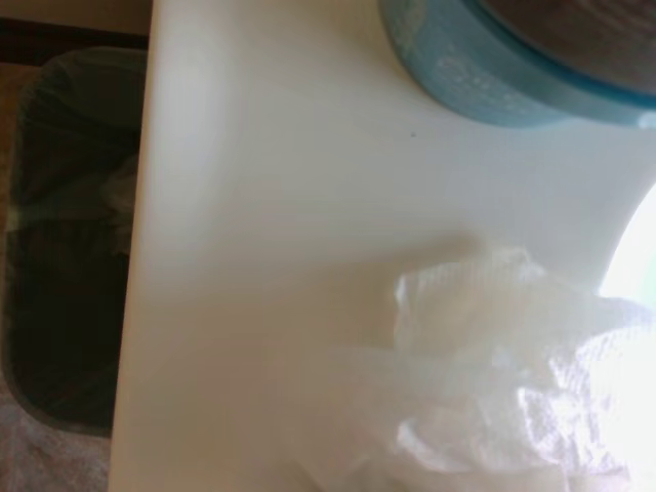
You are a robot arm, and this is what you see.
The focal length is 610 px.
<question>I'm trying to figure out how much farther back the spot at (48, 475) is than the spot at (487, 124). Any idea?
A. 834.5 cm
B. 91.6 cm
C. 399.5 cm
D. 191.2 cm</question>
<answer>B. 91.6 cm</answer>
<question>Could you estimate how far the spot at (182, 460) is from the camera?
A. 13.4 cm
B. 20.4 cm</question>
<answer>A. 13.4 cm</answer>
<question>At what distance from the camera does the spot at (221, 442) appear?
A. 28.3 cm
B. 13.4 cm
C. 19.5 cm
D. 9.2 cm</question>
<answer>B. 13.4 cm</answer>
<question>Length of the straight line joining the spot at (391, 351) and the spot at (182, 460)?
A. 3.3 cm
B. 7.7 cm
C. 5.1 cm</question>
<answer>C. 5.1 cm</answer>
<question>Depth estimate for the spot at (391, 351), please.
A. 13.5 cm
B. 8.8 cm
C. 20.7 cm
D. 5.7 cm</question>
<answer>A. 13.5 cm</answer>
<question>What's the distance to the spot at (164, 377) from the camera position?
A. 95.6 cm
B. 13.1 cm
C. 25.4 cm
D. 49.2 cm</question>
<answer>B. 13.1 cm</answer>
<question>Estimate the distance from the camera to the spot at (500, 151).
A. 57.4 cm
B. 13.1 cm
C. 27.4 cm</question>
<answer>B. 13.1 cm</answer>
